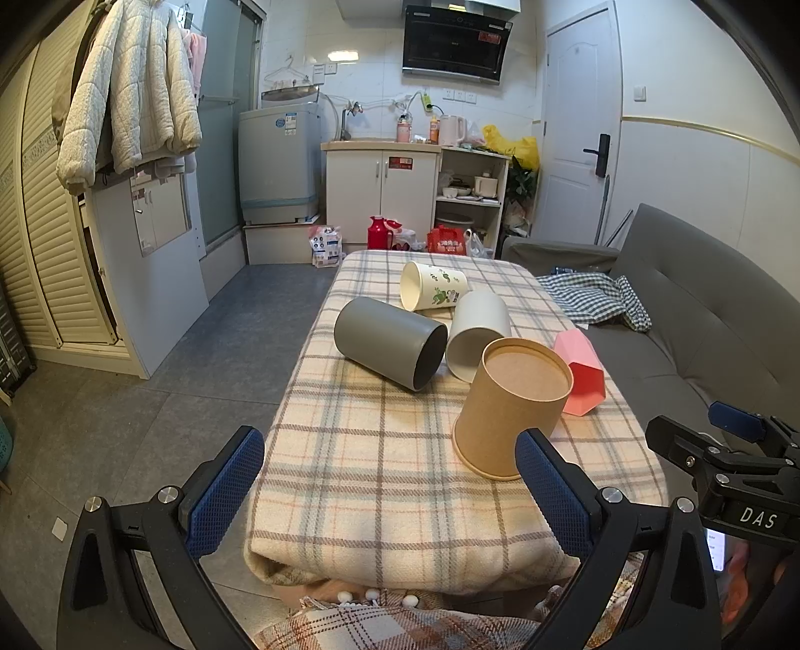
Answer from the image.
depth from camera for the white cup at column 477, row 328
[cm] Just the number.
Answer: 28.6
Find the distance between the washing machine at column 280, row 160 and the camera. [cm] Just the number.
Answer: 155.6
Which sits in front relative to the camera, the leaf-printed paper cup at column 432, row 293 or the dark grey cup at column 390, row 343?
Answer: dark grey cup
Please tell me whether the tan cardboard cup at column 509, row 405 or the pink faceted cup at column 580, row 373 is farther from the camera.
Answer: pink faceted cup
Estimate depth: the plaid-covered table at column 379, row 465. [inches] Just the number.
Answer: 9.2
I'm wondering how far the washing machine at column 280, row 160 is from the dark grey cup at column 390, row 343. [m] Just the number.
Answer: 1.816
